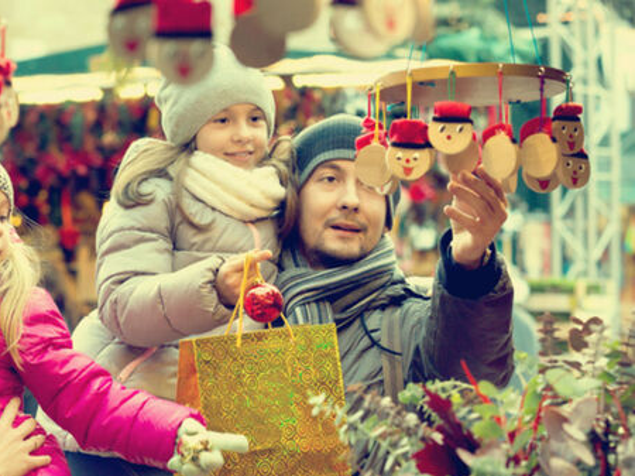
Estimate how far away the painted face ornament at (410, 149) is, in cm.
301.7
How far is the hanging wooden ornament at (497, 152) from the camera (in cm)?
299.5
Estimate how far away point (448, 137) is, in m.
2.992
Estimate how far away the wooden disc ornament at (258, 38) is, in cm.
258.4
